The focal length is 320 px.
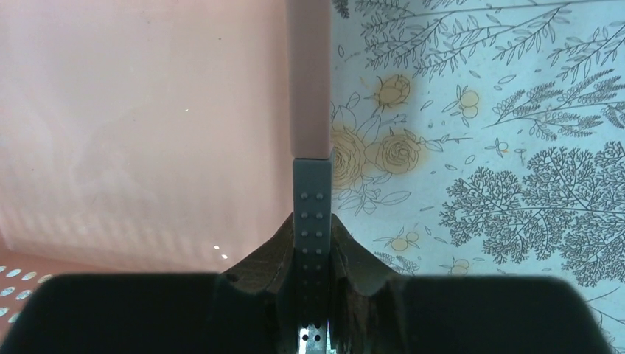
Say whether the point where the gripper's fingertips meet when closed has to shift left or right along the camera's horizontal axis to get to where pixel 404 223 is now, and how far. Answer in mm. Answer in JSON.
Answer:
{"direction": "right", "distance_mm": 63}

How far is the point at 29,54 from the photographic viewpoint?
20.6 centimetres

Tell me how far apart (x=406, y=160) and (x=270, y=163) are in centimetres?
8.9

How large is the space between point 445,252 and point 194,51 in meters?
0.21

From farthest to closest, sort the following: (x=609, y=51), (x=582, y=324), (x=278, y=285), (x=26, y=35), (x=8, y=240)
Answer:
(x=8, y=240), (x=26, y=35), (x=609, y=51), (x=278, y=285), (x=582, y=324)

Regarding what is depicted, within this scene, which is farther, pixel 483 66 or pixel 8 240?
pixel 8 240

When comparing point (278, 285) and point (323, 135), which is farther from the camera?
point (323, 135)

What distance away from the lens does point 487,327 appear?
0.03 meters

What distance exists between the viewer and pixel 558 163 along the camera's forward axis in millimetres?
193

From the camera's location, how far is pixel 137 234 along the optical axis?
0.25m

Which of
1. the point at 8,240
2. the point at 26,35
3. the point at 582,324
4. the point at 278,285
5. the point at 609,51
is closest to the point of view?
the point at 582,324

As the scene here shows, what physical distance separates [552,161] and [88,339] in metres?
0.24

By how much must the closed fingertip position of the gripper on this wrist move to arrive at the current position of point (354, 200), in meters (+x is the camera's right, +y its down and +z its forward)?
(0.028, -0.005, 0.072)

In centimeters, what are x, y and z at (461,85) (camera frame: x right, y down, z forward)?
(8.5, -5.6, 18.6)

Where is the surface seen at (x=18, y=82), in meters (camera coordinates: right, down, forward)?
(-0.203, -0.067, 0.216)

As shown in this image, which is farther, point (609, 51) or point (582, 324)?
point (609, 51)

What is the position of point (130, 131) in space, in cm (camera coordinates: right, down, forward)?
(-12.6, -3.3, 21.5)

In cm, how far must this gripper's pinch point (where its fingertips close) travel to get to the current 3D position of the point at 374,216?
8.6

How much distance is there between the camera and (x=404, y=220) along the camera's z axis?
0.22 meters

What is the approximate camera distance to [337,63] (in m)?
0.19

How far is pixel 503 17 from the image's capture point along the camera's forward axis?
0.17 meters

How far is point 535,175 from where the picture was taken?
19.8 cm

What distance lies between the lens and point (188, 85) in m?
0.20

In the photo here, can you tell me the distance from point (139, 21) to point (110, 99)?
56 mm

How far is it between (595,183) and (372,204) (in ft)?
0.45

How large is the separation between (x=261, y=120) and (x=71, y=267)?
21.6 cm

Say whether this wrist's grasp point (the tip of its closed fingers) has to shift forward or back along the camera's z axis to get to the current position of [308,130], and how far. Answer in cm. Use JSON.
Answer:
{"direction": "back", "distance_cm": 5.9}
